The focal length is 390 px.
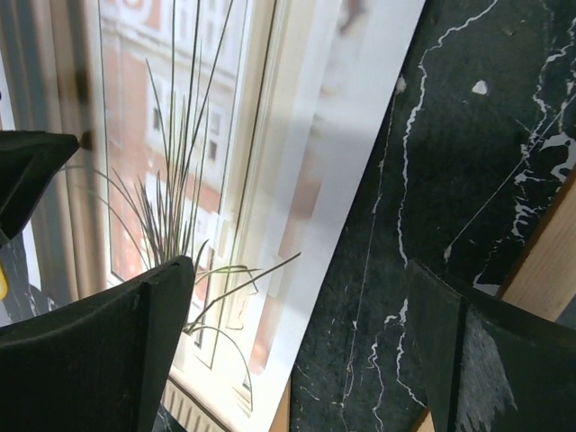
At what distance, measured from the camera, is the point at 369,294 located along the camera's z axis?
0.175 meters

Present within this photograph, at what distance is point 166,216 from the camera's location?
0.242m

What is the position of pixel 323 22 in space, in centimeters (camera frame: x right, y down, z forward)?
(1.3, -7.0, 14.0)

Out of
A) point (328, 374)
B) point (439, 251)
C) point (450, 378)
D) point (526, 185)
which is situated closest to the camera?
point (450, 378)

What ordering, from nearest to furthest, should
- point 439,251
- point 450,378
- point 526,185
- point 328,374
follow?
point 450,378
point 526,185
point 439,251
point 328,374

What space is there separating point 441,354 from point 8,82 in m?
0.340

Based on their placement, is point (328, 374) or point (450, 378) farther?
point (328, 374)

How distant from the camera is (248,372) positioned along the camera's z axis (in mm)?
248

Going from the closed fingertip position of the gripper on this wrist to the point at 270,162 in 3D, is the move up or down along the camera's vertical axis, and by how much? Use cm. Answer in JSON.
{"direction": "up", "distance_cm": 4.3}

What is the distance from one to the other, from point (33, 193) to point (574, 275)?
10.75 inches

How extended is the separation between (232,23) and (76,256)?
0.261 m

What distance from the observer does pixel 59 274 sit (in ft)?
1.229

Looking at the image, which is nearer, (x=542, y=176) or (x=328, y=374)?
(x=542, y=176)

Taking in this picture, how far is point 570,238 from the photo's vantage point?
0.102 metres

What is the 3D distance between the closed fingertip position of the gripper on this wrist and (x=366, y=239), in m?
0.035

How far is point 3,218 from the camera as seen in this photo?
9.06 inches

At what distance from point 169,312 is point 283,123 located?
0.285 feet

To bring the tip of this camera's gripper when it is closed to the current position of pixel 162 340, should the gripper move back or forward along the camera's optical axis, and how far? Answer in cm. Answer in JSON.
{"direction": "back", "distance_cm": 2.7}

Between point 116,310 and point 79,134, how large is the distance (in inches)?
8.32

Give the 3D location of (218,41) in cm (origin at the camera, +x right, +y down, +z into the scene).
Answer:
(-2.9, -7.4, 16.9)

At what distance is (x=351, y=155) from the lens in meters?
0.152

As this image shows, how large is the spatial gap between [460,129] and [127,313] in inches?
4.53

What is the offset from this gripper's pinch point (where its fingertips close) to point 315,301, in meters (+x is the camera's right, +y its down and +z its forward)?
(0.010, 0.024, 0.046)

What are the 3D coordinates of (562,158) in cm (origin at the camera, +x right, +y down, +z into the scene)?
(8.4, -1.7, 11.2)

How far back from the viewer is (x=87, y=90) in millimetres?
242

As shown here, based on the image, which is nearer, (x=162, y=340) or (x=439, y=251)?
(x=162, y=340)

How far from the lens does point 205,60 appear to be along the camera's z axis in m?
0.177
